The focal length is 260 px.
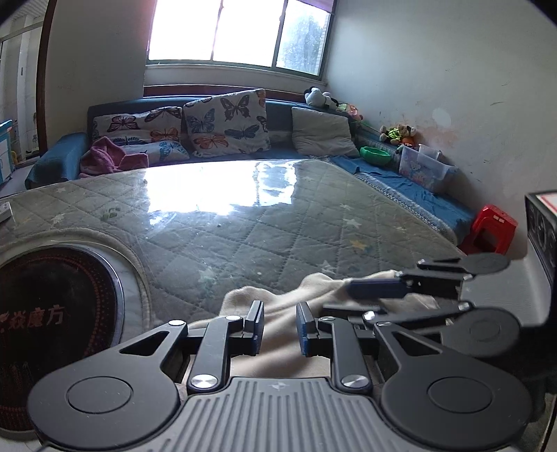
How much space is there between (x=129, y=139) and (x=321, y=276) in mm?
1558

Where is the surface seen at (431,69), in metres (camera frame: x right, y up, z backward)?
(1.303, 1.501, -1.556)

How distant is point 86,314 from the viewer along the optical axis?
0.579 feet

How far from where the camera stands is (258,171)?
49.6cm

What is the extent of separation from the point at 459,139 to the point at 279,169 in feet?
6.221

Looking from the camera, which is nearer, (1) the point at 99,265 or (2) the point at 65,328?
(2) the point at 65,328

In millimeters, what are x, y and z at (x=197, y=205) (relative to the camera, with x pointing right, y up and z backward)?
(-117, 55, -353)

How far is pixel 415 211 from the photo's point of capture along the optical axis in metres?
1.381

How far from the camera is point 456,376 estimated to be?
0.170ft

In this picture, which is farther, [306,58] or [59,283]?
[306,58]

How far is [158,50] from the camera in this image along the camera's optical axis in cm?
174.1

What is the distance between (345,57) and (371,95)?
0.633 meters

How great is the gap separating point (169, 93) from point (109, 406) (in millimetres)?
2260

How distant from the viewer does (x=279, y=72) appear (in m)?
2.381

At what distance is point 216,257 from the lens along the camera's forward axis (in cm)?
27.0

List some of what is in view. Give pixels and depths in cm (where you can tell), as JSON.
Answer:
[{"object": "round dark cooktop", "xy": [52, 313]}, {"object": "cream cloth", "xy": [279, 351]}, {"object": "blue sofa", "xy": [63, 160]}, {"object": "quilted table cover", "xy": [244, 236], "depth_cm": 30.8}]

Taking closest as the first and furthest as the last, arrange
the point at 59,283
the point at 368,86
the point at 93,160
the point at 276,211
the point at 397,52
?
the point at 59,283
the point at 276,211
the point at 93,160
the point at 397,52
the point at 368,86

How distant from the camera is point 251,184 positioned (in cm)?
44.0
